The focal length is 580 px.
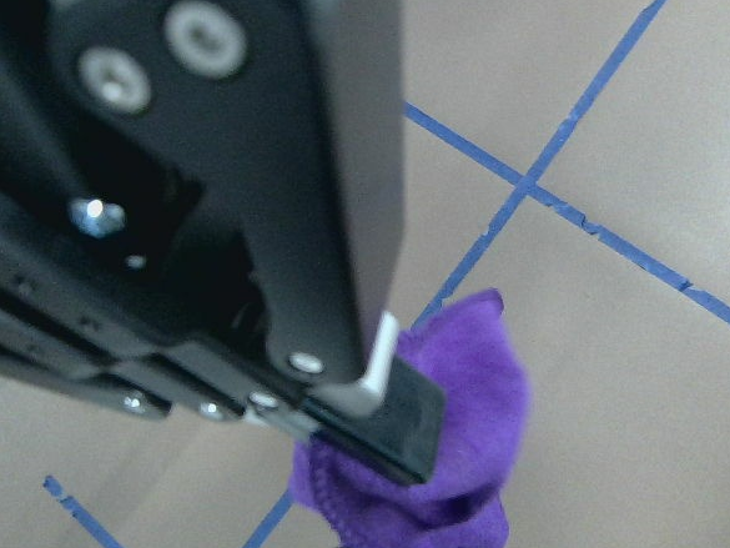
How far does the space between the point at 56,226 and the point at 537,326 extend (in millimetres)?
371

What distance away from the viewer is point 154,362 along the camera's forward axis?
0.110 meters

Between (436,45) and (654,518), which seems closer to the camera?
(654,518)

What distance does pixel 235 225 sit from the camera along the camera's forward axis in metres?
0.082

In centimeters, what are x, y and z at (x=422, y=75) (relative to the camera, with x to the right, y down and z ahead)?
(4.5, -15.6, 45.3)

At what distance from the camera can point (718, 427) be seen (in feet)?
1.241

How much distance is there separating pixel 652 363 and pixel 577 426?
0.215 ft

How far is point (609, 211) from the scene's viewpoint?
0.412m

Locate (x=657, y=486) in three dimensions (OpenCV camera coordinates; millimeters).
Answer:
(190, 138, 378)

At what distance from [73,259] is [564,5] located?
461 millimetres

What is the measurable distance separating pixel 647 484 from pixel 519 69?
308 millimetres

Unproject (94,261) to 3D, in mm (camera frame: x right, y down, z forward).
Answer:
(-38, -2, 80)

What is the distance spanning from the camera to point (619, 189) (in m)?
0.414

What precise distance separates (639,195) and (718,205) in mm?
52

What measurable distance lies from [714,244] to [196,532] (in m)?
0.420

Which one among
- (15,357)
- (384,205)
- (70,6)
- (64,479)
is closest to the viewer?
(70,6)

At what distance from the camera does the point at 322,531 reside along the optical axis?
0.408m

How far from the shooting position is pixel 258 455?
42.4 centimetres

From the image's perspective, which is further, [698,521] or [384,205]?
[698,521]

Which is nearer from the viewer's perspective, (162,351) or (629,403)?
(162,351)

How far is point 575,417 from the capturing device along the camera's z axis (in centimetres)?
39.3

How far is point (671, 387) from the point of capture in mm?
387

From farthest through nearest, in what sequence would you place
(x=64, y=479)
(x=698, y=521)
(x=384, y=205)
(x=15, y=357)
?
1. (x=64, y=479)
2. (x=698, y=521)
3. (x=15, y=357)
4. (x=384, y=205)
